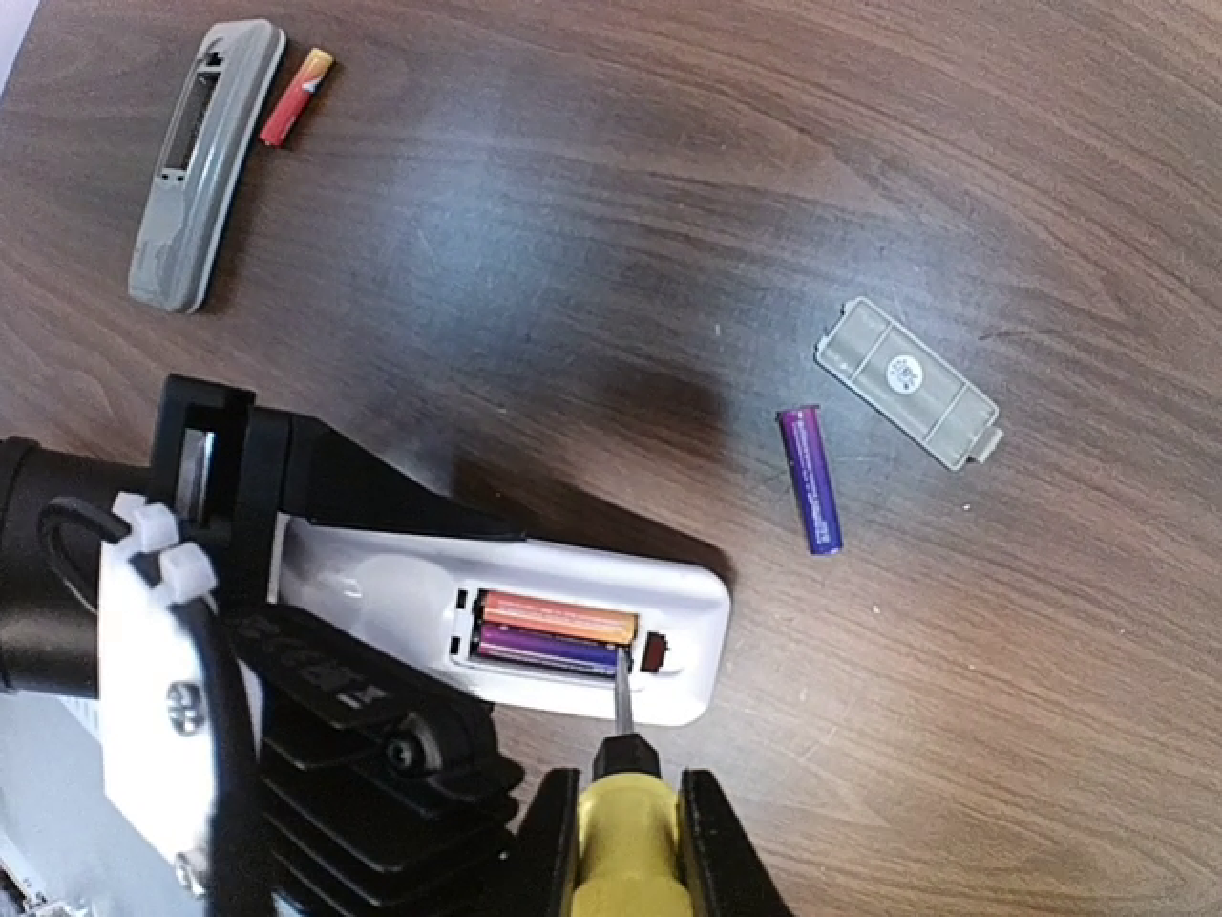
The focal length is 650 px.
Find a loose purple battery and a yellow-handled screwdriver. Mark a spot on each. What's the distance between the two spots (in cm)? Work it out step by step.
Loose purple battery: at (812, 480), depth ≈ 17.9 cm
Yellow-handled screwdriver: at (625, 828), depth ≈ 7.3 cm
Gap in the image plane ≈ 6.7 cm
Depth gap = 17.9 - 7.3 = 10.6 cm
Total distance = √(gap in the image plane² + depth gap²) = √(6.7² + 10.6²) = 12.5 cm
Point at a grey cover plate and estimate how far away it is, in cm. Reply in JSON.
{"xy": [907, 383], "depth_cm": 17.7}
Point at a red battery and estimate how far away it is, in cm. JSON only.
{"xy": [296, 100], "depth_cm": 21.1}
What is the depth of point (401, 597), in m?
0.167
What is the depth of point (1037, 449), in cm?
17.1
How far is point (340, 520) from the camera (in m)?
0.130
